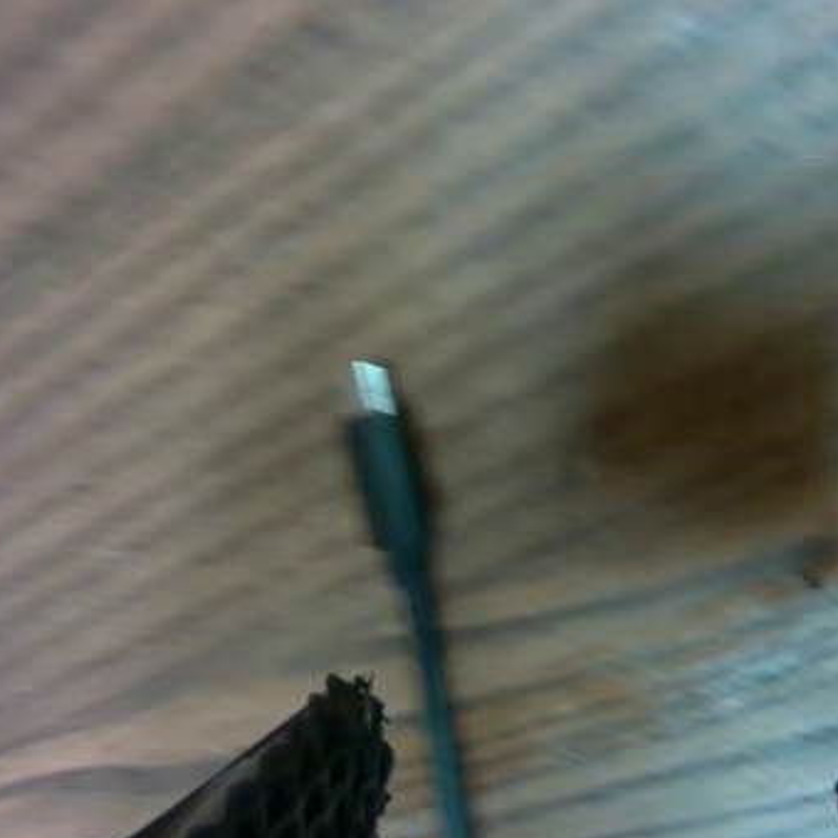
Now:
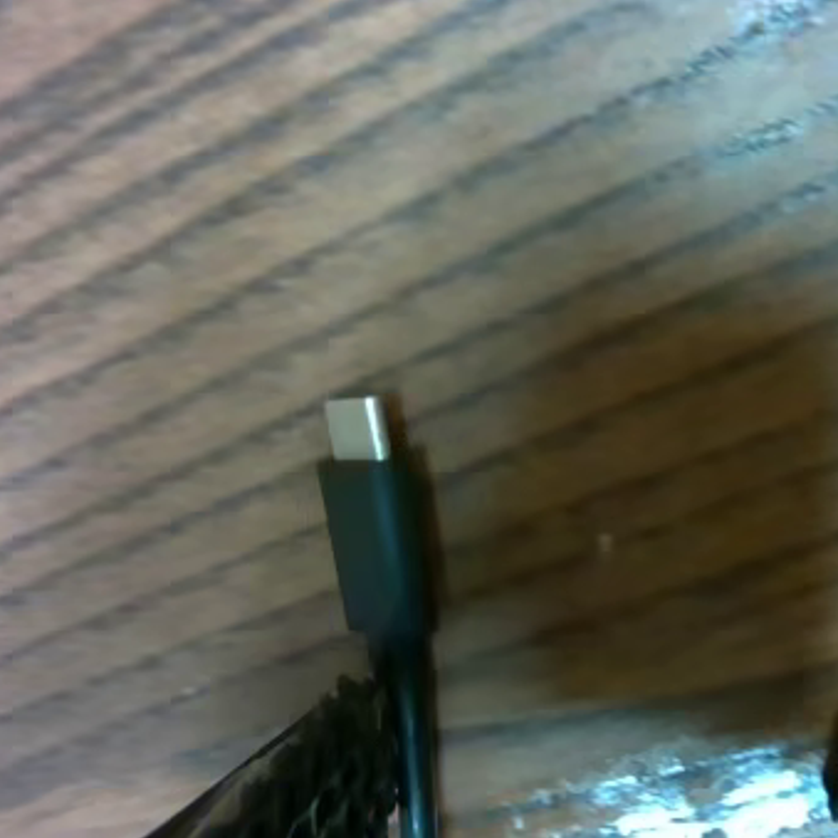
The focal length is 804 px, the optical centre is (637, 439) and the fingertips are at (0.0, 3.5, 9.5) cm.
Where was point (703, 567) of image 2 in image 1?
[670, 480]
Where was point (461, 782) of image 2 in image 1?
[481, 671]
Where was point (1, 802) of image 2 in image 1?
[145, 704]
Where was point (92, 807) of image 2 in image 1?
[216, 704]
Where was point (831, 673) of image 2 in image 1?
[779, 561]
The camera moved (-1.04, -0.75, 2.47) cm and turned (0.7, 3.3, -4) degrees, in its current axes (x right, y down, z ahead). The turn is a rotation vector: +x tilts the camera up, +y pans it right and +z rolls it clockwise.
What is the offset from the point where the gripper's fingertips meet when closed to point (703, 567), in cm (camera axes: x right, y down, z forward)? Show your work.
Match in image 1: (670, 480)
Lens distortion: small
Without the rotation = (670, 480) rotated by (-0.7, -3.3, 4) degrees = (620, 490)
Shift in x = 620 - 703 = -83 px
Pixels from centre = 620 - 637 = -17 px
Depth = (focal length · move right - pixels from centre · move ahead) / shift = (804 · (-1.04) - (-17) · 2.47) / (-83) = (-836.16 - (-41.99)) / (-83) = -794.17 / (-83) = 9.6 cm
Right of the camera = (x - centre x) · depth / focal length = (703 - 637) · 9.6 / 804 = 0.8 cm
Down from the camera = (y - centre y) · depth / focal length = (567 - 439) · 9.6 / 804 = 1.5 cm
Offset = (right, down, depth) - fingertips = (0.8, 1.5, 9.6) - (0.0, 3.5, 9.5) = (0.8, -2.0, 0.1) cm
Would closing now pinch that exact spot? maybe
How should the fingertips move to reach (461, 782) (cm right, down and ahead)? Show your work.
Match in image 1: (481, 671)
Lens distortion: small
Without the rotation = (481, 671) rotated by (-0.7, -3.3, 4) degrees = (415, 672)
Shift in y = 672 - 782 = -110 px
Pixels from centre = 672 - 439 = 233 px
Depth = (focal length · move down - pixels from centre · move ahead) / shift = (804 · (-0.75) - 233 · 2.47) / (-110) = (-603 - 575.51) / (-110) = -1178.51 / (-110) = 10.7 cm
Right of the camera = (x - centre x) · depth / focal length = (461 - 637) · 10.7 / 804 = -2.3 cm
Down from the camera = (y - centre y) · depth / focal length = (782 - 439) · 10.7 / 804 = 4.6 cm
Offset = (right, down, depth) - fingertips = (-2.3, 4.6, 10.7) - (0.0, 3.5, 9.5) = (-2.3, 1.1, 1.2) cm
Would closing now pinch that exact spot? maybe
